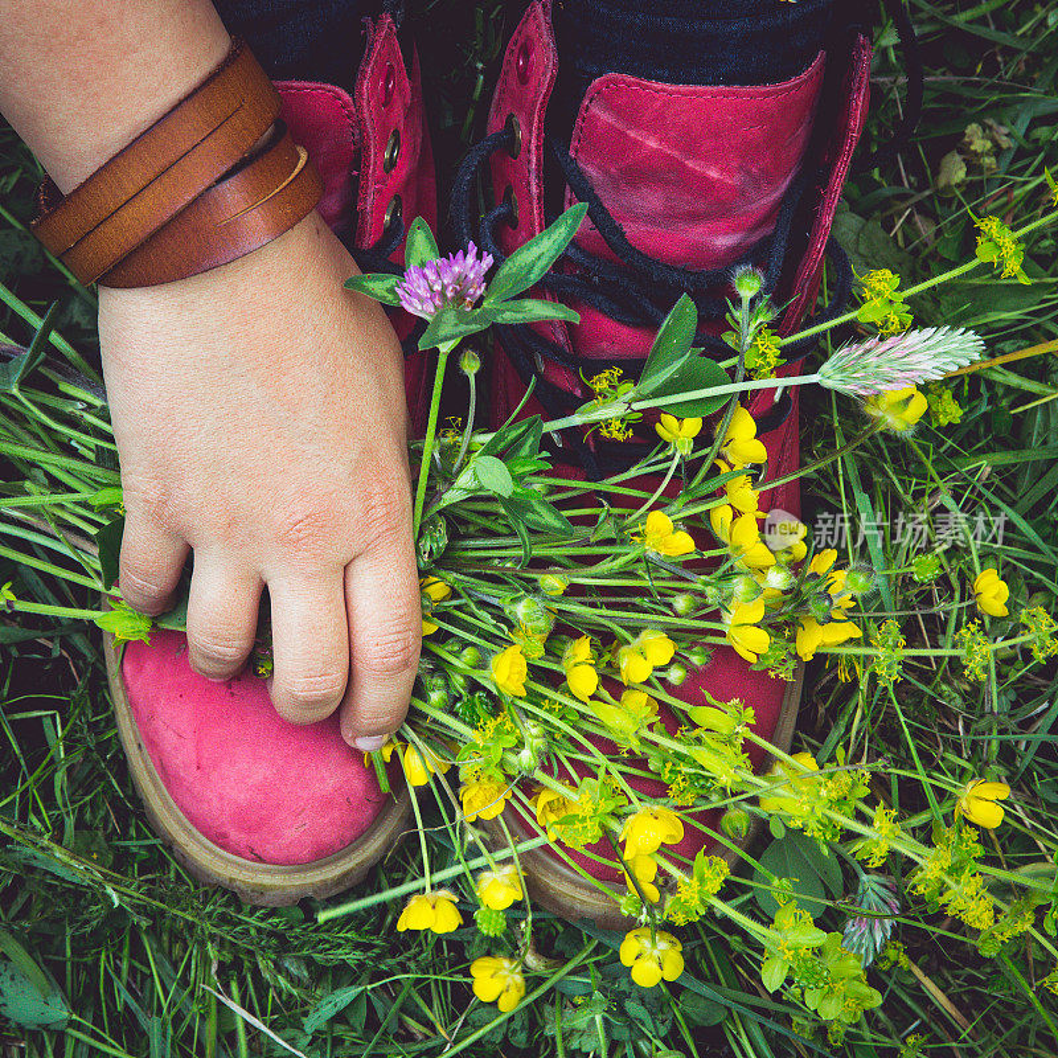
### how wide the boot tongue at (691, 163) is in m? Tell me briefly.
That'd be about 0.068 m.

### From end to end, how long is the red leather boot at (238, 728) in m? Tell me briefly.
It measures roughly 0.252 m.

### In the real world, how wide is the red leather boot at (238, 728) in m? Tell me briefly.
0.095 m wide.

### Work out how long the brown leather bracelet at (159, 168) is. Report lengths in m. Tell me briefly.
Around 0.064 m, longest side.

### What depth would a depth sensor at the camera report for the red leather boot at (238, 728) in m? Tell me briefly.
The depth is 0.366 m.

